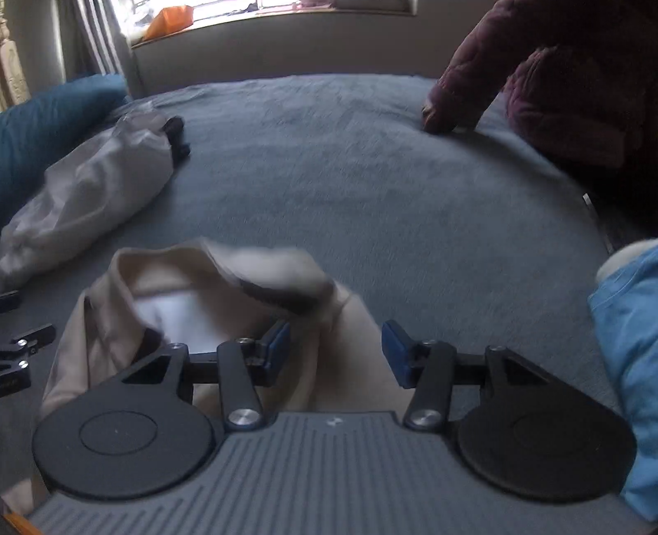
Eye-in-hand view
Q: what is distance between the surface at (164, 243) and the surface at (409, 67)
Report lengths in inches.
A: 48.5
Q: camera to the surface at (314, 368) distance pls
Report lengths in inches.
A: 7.1
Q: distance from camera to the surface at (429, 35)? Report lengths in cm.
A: 96.6
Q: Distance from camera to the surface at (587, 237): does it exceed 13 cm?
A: yes
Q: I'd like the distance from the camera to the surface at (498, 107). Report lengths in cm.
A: 52.1
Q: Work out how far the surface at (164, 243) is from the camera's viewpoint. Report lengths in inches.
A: 12.2
